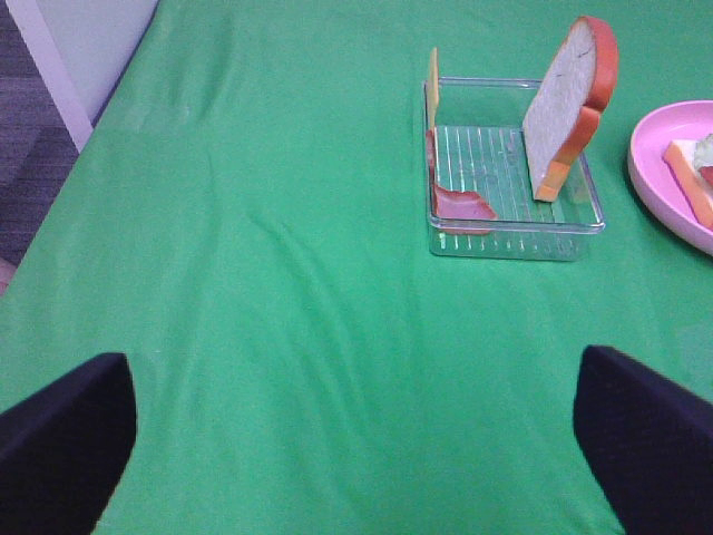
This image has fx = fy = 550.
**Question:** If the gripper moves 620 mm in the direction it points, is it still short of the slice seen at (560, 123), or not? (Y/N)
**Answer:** N.

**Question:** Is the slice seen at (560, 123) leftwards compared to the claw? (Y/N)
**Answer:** N.

